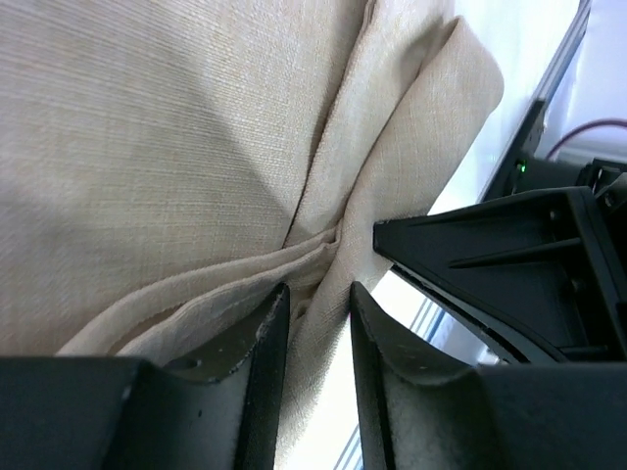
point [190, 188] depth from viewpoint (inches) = 4.1
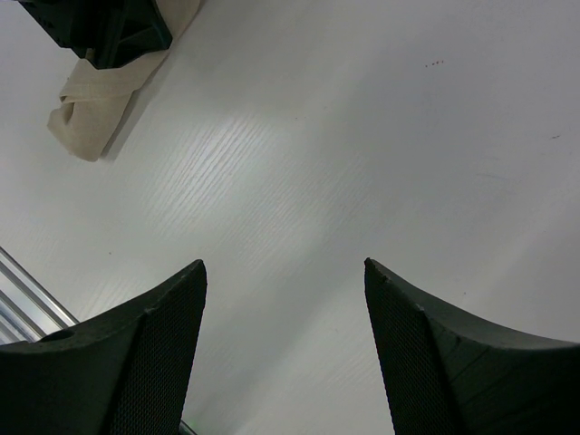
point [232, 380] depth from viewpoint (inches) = 14.1
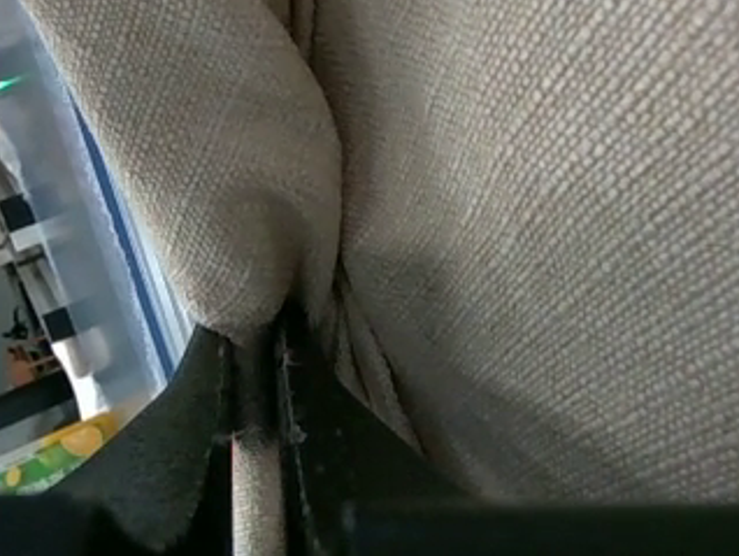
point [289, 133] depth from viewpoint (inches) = 4.7
